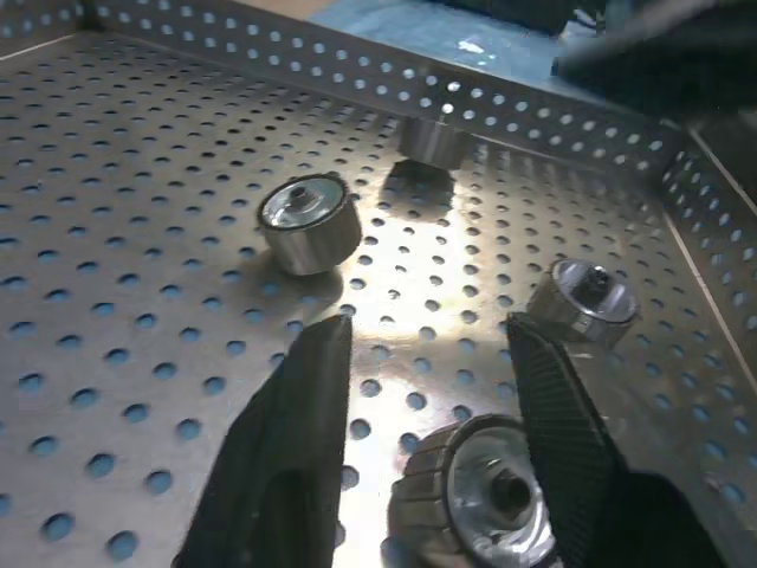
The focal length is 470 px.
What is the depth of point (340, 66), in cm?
29.2
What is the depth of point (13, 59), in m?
0.248
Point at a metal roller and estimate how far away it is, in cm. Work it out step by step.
Location: (309, 219)
Opposite edges: (266, 239), (355, 210)
Apparent size = sqrt((355 - 266)**2 + (239 - 210)**2) = 94 px
Actual size ~ 3.4 cm
Depth = focal length * actual size / apparent size = 470 * 3.4 / 94 = 17.0 cm
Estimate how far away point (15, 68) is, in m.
0.242
